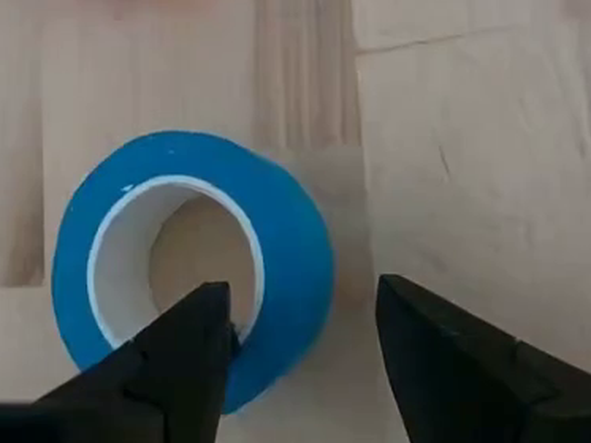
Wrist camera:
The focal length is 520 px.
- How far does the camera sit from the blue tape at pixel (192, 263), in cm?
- About 12.5 cm from the camera.
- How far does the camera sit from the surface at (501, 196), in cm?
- About 10.7 cm from the camera.
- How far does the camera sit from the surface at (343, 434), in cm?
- About 11.4 cm from the camera.
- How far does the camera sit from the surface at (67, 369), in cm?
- About 12.7 cm from the camera.
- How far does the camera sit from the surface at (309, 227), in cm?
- About 10.5 cm from the camera.
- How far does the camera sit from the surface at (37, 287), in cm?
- About 12.9 cm from the camera.
